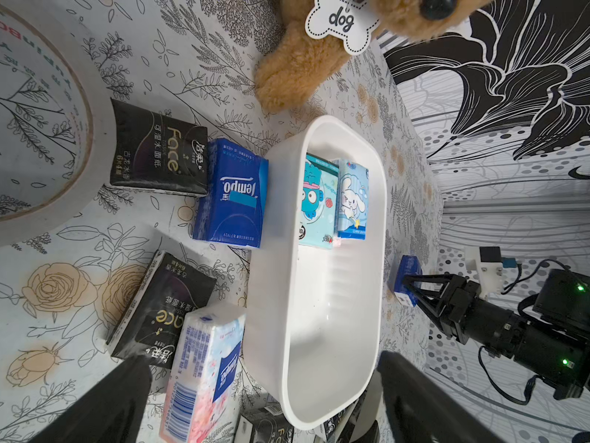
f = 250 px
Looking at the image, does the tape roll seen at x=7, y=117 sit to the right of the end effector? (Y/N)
N.
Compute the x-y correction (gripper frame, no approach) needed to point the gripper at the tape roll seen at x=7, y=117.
Left 13.1 centimeters; up 7.5 centimeters.
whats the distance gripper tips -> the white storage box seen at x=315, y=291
Approx. 22.5 centimeters.
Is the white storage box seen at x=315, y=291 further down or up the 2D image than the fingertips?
Up.
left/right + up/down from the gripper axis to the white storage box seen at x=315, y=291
Right 6.9 centimeters; down 12.1 centimeters.
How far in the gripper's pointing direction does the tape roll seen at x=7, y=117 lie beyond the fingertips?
Approx. 7.7 centimeters.
